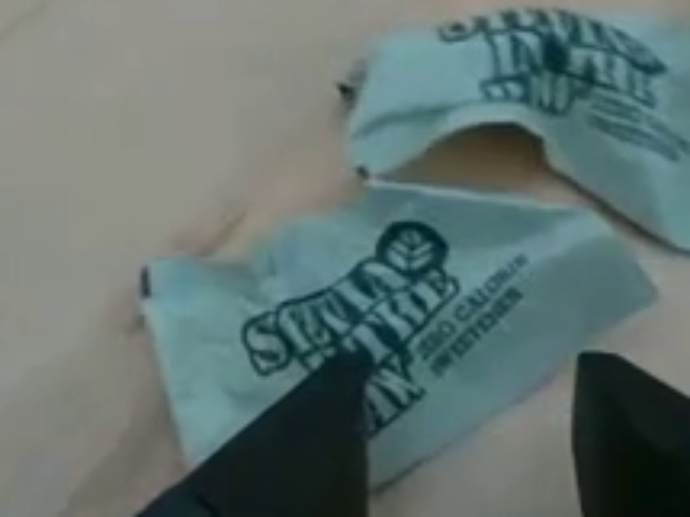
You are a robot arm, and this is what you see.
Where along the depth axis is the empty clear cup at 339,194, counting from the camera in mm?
There isn't an empty clear cup in this view.
How much distance separates the camera from the Stevia packet at 393,329 in mm?
Roughly 119 mm.
Along the viewing direction, how far away is the point at 187,97 in mm?
140 mm.
Find out if the point at 415,383 is farther than 77 mm from the camera
Return a boolean.
True
